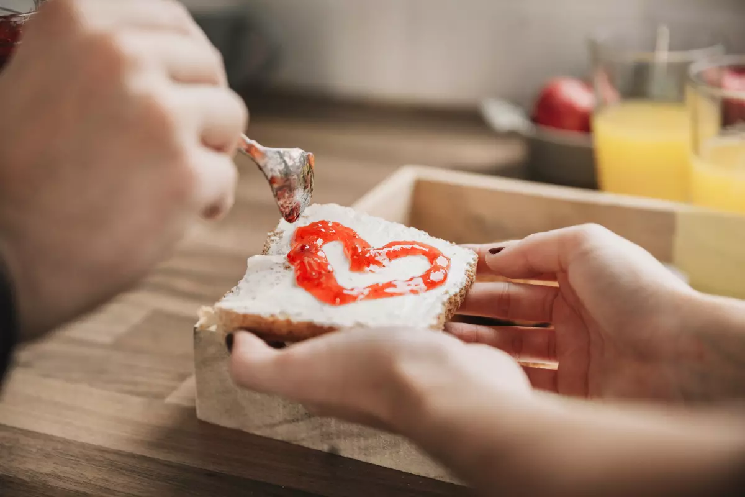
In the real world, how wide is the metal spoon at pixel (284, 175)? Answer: The breadth of the metal spoon at pixel (284, 175) is about 2.4 cm.
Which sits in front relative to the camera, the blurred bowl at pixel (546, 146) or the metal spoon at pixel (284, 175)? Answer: Between the blurred bowl at pixel (546, 146) and the metal spoon at pixel (284, 175), the lens is nearest to the metal spoon.
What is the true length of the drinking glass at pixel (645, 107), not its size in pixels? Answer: The physical length of the drinking glass at pixel (645, 107) comes to roughly 11.3 cm.
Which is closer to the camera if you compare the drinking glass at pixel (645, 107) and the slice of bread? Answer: The drinking glass at pixel (645, 107) and the slice of bread differ in depth, and the closer of them is the slice of bread.
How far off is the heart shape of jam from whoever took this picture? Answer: The depth at the heart shape of jam is 52.6 cm.
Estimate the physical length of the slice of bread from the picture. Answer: Based on the photo, the length of the slice of bread is estimated at 12.8 cm.
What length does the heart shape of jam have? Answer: Measured end to end, the heart shape of jam is approximately 7.7 cm.
